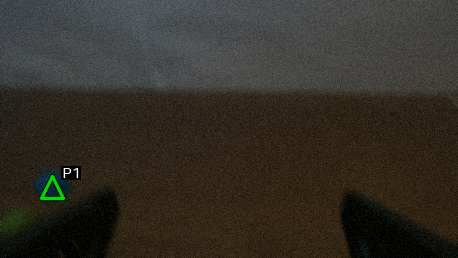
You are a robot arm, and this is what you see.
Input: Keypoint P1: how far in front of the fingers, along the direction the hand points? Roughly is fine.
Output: Approx. 16 cm
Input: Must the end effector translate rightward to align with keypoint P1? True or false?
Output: False
